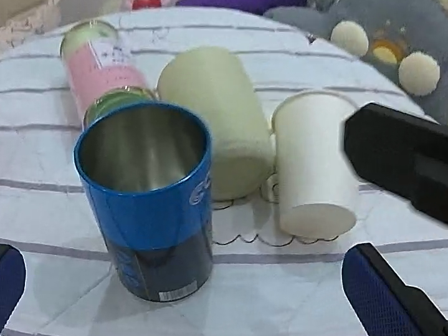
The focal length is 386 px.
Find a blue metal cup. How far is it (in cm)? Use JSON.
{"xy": [148, 204], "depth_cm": 16.4}
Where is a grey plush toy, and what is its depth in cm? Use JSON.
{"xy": [407, 37], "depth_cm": 70.7}
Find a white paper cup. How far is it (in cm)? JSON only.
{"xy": [313, 165], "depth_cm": 23.5}
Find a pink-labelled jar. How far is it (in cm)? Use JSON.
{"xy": [103, 70], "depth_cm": 31.1}
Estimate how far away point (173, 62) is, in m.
0.307
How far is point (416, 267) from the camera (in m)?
0.224
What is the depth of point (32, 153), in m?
0.333
